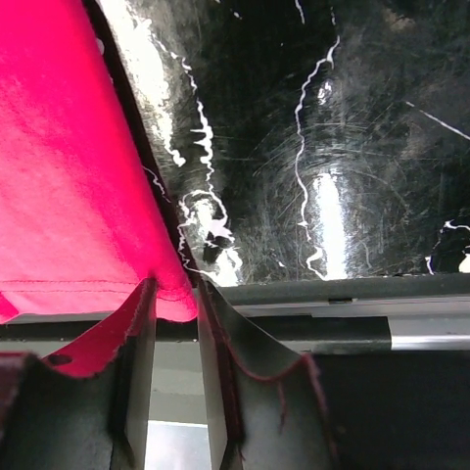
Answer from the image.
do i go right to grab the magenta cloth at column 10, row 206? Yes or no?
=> no
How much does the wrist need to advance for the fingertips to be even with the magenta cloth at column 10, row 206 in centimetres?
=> 1.6
